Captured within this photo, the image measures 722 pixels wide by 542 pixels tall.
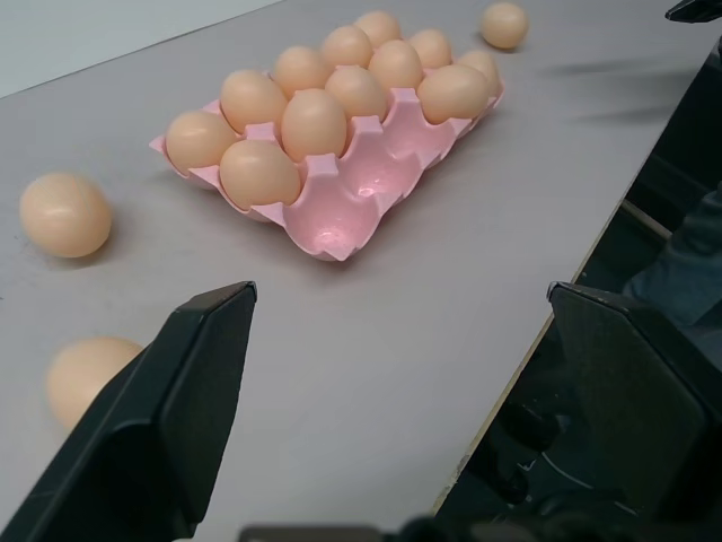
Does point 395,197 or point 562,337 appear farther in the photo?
point 395,197

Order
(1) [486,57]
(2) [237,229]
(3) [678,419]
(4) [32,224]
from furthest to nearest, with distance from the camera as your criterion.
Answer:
1. (1) [486,57]
2. (2) [237,229]
3. (4) [32,224]
4. (3) [678,419]

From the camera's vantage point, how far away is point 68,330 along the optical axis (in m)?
0.200

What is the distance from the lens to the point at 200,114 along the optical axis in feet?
0.789

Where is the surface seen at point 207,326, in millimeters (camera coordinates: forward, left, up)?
(73, 26, -9)

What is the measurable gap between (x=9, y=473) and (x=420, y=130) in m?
0.272

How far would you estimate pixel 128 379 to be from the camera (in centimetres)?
6.4

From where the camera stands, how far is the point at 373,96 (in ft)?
0.892

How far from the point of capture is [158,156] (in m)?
0.278

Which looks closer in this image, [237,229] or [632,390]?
[632,390]

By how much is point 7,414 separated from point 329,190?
0.572ft

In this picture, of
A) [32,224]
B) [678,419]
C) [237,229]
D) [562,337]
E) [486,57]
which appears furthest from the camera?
[486,57]

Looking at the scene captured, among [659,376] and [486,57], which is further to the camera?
[486,57]

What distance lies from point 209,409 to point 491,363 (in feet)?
0.558

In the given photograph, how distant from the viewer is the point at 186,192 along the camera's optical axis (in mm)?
263

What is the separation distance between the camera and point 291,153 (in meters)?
0.253

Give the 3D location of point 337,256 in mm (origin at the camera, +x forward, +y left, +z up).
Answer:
(209, 11, 8)

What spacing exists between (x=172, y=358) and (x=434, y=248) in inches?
8.09

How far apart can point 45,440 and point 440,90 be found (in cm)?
27.5

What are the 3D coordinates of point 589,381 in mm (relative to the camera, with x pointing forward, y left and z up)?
(87, -45, -21)

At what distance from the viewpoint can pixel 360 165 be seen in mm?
266

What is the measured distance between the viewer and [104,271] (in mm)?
221

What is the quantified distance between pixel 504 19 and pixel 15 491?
1.569 feet
